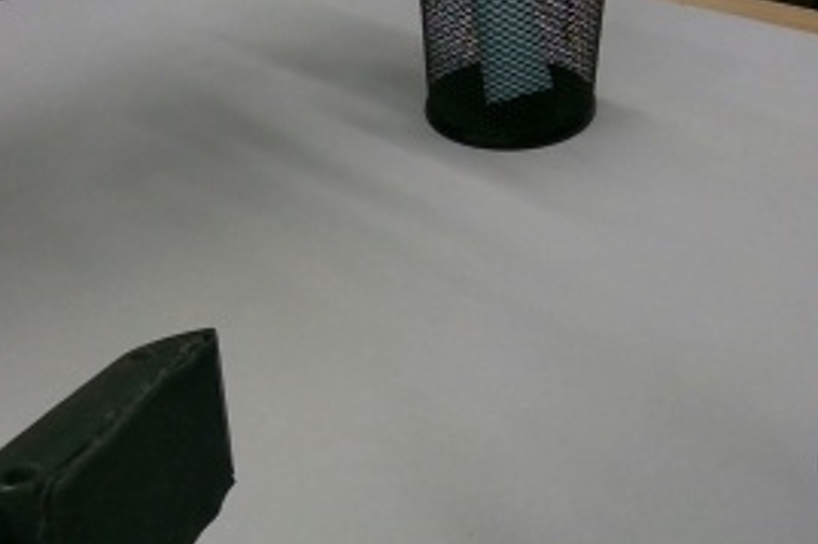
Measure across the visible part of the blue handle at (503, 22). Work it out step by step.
Actual size: about 2.1 cm
Edges: (480, 27), (534, 17)
Size in the image = sqrt((534 - 480)^2 + (27 - 17)^2) = 55 px
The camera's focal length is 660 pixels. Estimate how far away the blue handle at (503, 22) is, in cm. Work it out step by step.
Depth = focal length * actual size / size in the image = 660 * 2.1 / 55 = 25.2 cm
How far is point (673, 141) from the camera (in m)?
0.30
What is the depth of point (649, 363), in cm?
20.4
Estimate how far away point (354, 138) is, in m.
0.31
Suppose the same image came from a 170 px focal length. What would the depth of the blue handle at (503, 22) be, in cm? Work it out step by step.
Depth = focal length * actual size / size in the image = 170 * 2.1 / 55 = 6.5 cm
